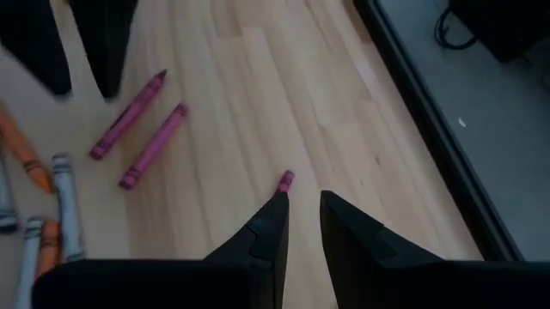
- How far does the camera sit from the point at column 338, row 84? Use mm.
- 285mm
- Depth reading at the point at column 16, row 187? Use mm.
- 176mm
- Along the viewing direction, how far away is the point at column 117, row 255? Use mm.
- 175mm
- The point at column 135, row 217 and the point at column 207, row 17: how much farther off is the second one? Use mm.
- 90mm
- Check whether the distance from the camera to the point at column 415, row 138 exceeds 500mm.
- nope
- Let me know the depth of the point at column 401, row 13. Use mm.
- 1797mm
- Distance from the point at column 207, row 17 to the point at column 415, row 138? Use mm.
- 242mm
